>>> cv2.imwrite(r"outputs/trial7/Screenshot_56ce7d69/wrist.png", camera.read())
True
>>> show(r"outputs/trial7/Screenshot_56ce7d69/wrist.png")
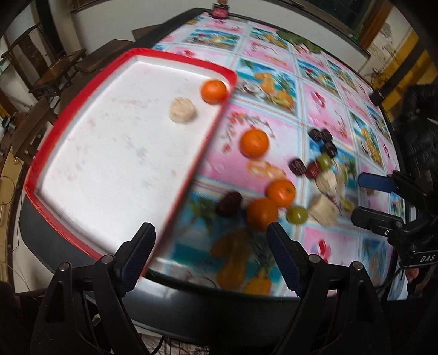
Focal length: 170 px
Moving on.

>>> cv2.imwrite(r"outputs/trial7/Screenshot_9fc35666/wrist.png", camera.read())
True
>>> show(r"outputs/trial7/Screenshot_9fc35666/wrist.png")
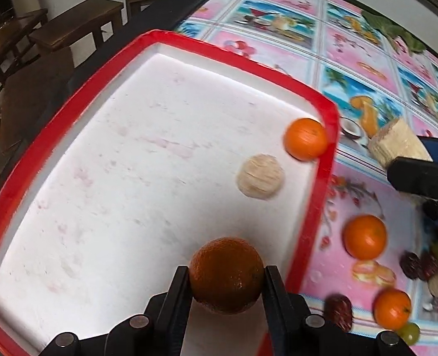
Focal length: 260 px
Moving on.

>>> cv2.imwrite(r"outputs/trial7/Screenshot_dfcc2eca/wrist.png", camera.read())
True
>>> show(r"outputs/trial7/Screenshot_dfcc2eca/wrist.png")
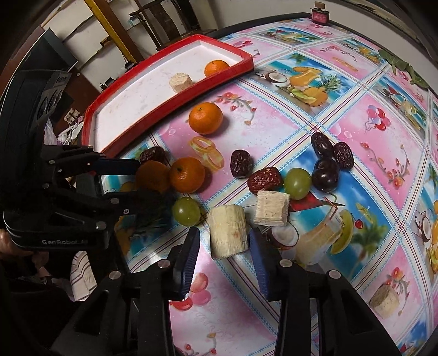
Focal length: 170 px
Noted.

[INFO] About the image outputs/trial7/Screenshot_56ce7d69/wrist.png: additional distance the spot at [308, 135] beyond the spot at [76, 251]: 9.5 cm
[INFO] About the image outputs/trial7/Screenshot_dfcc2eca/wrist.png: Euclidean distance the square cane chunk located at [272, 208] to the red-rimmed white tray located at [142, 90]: 30.2 cm
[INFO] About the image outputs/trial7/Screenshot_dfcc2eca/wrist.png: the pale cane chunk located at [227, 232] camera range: 11.2 cm
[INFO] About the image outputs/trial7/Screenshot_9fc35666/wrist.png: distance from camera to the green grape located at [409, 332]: 13.6 cm
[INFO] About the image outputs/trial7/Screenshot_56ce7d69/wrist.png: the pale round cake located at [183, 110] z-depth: 18.8 cm
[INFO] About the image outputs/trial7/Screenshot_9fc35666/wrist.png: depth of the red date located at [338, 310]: 14.7 cm
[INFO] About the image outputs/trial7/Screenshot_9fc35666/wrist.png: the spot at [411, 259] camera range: 17.2 cm
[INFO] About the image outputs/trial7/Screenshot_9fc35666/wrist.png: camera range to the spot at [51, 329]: 12.2 cm
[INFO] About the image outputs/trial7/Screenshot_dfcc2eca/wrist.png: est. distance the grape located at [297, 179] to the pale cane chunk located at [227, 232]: 6.7 cm
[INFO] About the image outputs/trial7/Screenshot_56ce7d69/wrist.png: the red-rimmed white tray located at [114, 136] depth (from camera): 18.5 cm
